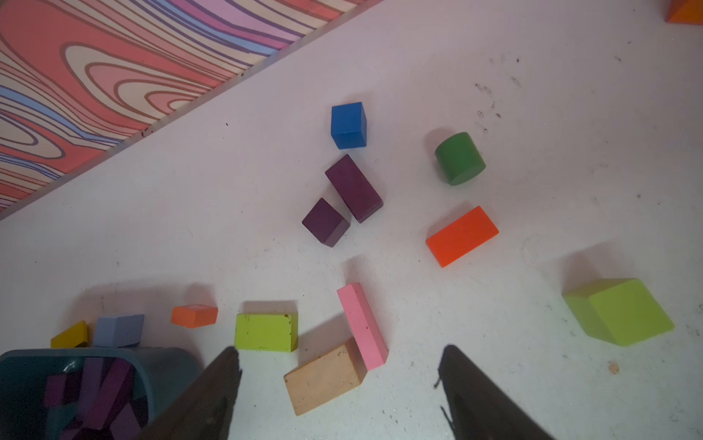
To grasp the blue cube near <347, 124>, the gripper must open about 35 mm.
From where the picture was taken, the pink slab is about 197 mm away.
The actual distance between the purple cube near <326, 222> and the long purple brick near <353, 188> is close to 42 mm.
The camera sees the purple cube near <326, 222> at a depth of 224 mm.
